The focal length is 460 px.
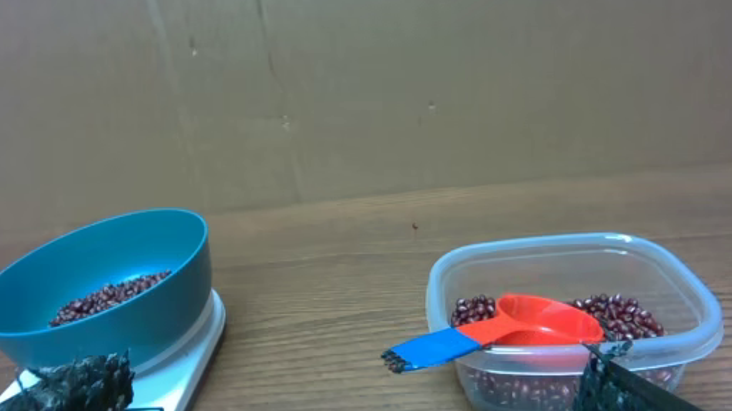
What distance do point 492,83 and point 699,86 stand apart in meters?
0.24

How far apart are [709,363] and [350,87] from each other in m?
0.45

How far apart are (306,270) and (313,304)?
0.06 metres

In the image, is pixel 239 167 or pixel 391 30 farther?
pixel 239 167

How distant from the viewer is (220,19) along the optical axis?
22.25 inches

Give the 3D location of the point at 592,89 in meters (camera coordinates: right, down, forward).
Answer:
(0.273, -0.140, 0.562)

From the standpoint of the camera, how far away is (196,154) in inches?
25.24

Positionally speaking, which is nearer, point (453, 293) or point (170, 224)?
point (453, 293)

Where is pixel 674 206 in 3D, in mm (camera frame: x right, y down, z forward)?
(330, 1, 500)

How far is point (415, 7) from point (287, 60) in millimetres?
168

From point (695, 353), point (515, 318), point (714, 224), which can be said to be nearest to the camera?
point (695, 353)

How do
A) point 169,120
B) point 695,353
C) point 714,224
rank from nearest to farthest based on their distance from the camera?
point 695,353
point 714,224
point 169,120

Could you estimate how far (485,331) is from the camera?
0.846 ft

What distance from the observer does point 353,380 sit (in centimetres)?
34.0

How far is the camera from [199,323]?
1.176 feet

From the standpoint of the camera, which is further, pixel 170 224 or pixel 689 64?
pixel 689 64

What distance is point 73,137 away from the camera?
64.5 cm

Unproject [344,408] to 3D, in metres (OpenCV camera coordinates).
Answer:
(-0.015, 0.140, 0.317)

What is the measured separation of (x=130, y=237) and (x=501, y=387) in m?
0.34

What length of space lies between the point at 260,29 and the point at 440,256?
349 millimetres

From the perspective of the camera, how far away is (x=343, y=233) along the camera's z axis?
0.55 meters

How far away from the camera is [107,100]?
0.62m

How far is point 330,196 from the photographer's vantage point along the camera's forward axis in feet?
2.13
